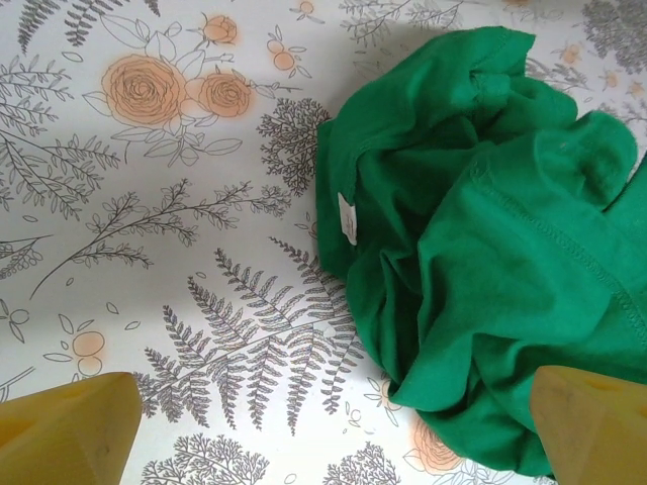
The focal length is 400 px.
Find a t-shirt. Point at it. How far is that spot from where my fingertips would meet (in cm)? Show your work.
Where the fingertips would meet: pixel (334, 387), depth: about 9.4 cm
T-shirt: pixel (495, 232), depth: about 13.7 cm
Forward = object depth - fingertip depth = 13.7 - 9.4 = 4.3 cm
Right of the fingertips: about 5.7 cm
Down from the fingertips: about -3.8 cm
Total distance = sqrt(forward^2 + right^2 + down^2) = sqrt(4.3^2 + 5.7^2 + (-3.8)^2) = 8.1 cm
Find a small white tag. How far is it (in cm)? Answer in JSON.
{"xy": [347, 218], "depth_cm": 18.8}
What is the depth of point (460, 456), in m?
0.21
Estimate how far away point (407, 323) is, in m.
0.18
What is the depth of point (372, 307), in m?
0.18
